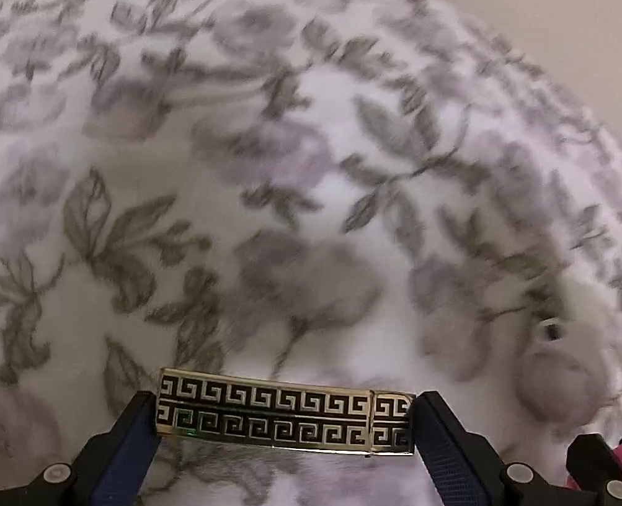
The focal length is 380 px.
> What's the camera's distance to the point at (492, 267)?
19.3 centimetres
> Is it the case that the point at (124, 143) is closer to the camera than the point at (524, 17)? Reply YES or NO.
YES
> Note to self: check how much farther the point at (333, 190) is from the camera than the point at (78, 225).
3.3 centimetres
